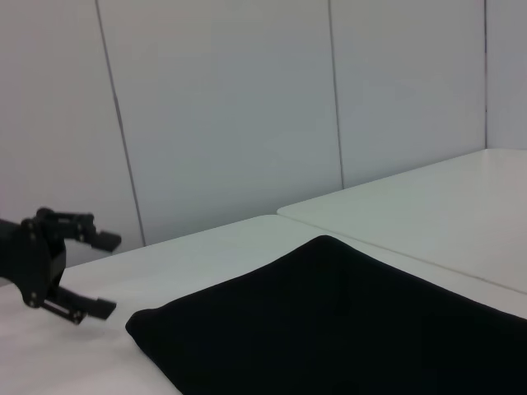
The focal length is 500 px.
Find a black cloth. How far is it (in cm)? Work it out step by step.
Position in the image: (326, 320)
Opposite edges: (132, 316), (509, 314)
Apparent size = √((509 − 132)² + (316 − 314)²) = 377 px
True size ≈ 35.2 cm
Distance from the camera = focal length × true size / apparent size = 500 × 35.2 / 377 = 46.7 cm
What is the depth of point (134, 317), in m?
0.504
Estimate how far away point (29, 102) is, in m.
0.698
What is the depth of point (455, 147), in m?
1.097
